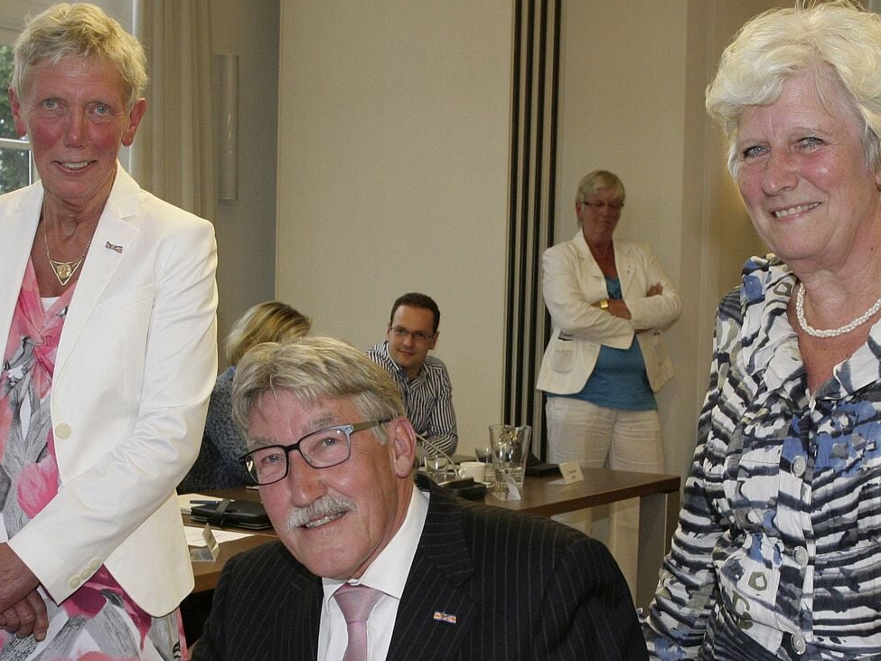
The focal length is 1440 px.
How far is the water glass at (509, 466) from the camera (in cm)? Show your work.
Edge pixels: (510, 424), (504, 499)
Actual span ≈ 25.4 cm
Span in the image = √((510 - 504)² + (499 - 424)²) = 75 px
Depth = focal length · actual span / span in the image = 1440 · 25.4 / 75 = 487.7 cm
